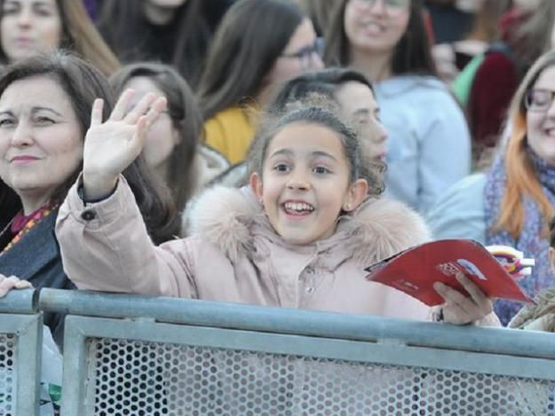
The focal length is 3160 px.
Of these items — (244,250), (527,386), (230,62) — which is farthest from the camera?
(230,62)

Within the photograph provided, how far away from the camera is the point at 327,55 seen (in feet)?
50.9

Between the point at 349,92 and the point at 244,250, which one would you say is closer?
the point at 244,250

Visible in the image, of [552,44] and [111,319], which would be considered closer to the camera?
[111,319]

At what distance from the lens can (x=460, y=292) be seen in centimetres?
748

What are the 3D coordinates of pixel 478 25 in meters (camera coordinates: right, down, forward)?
(1.25, -1.14, 19.59)

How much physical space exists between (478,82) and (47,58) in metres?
6.87

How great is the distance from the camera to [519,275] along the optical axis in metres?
9.14

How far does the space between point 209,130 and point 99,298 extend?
652cm

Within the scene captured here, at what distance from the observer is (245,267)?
9001mm

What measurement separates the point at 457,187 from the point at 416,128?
1942mm

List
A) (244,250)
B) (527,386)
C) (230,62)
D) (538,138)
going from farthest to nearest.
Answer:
(230,62) > (538,138) > (244,250) > (527,386)

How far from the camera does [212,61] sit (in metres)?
14.6

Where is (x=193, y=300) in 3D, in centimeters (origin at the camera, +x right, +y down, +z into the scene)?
(-20, 22, 754)

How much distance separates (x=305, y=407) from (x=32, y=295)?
0.74 meters

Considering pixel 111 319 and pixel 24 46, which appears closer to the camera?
pixel 111 319

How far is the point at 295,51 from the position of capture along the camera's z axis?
14.4 meters

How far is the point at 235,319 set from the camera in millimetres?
7381

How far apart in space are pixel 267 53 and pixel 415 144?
2.62ft

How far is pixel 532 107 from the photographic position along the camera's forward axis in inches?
479

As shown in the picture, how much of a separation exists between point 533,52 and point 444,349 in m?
9.07

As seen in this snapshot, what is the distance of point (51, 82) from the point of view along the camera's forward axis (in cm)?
970

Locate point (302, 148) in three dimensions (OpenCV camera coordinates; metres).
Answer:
(0.07, -0.18, 9.30)
